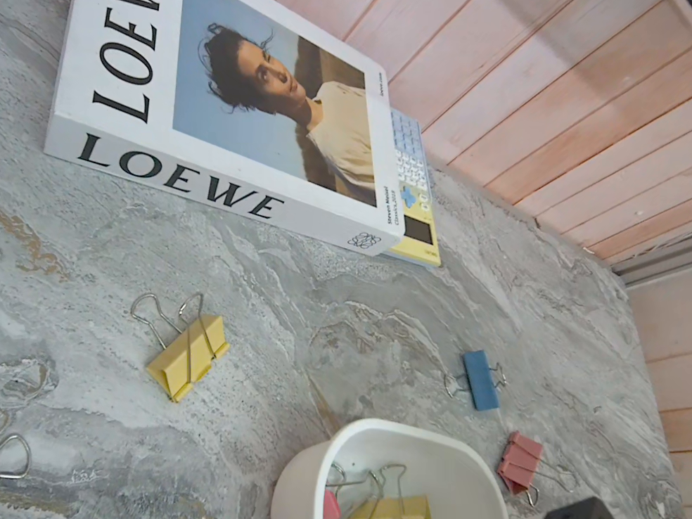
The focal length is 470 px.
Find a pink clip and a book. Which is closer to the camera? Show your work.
Pink clip: at (520, 459), depth ≈ 42.6 cm
Book: at (216, 102), depth ≈ 31.9 cm
Comparison: 31.9 < 42.6
Closer to the camera: book
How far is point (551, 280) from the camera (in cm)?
59.2
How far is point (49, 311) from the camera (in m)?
0.259
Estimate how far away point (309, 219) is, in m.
0.359
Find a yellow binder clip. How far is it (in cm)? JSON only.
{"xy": [183, 363], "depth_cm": 27.5}
